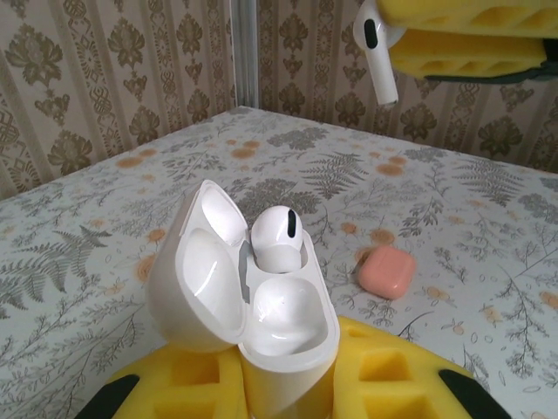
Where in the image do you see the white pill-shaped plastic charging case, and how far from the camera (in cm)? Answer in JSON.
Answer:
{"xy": [253, 288], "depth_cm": 7.9}

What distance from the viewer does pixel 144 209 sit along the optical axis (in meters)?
0.427

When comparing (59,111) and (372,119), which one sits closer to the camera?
(59,111)

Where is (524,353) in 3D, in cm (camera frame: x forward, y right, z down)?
(26.3, 19.0, 11.3)

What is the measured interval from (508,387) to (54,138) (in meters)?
0.595

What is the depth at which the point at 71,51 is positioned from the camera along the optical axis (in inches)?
18.64

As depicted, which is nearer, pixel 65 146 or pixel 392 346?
pixel 392 346

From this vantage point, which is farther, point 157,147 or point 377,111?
point 377,111

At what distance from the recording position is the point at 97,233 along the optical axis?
15.15 inches

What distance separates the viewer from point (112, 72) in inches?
21.05

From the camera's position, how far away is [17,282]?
321 millimetres

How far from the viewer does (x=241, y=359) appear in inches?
2.61

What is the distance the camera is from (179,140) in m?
0.618

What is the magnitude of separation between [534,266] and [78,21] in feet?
2.116

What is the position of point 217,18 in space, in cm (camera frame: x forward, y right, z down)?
(69.1, -13.2, -39.1)

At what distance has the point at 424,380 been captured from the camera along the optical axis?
5.9 cm

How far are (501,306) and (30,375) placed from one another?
38.5 cm

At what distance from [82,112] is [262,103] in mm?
422
